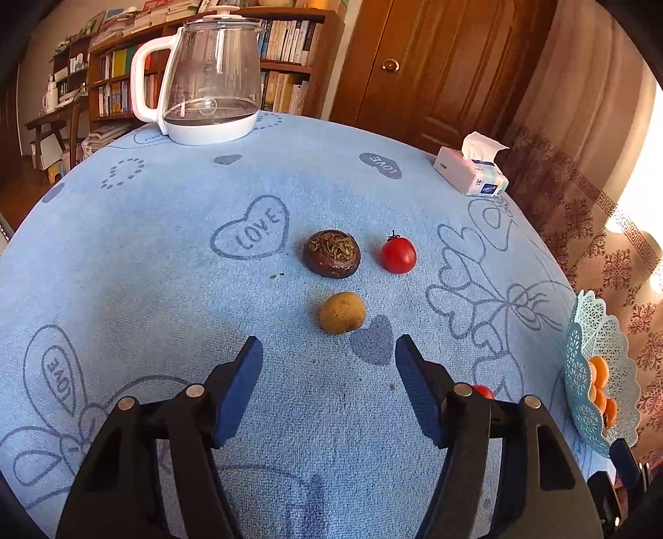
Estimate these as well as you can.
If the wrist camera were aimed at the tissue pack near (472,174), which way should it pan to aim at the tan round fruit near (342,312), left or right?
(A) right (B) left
B

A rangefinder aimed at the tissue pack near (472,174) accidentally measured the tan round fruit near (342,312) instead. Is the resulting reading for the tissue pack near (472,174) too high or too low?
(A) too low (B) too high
A

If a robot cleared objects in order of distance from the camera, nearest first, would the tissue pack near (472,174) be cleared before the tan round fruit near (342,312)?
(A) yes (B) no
B

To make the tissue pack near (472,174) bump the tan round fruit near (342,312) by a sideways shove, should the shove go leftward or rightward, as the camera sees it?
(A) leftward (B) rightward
A

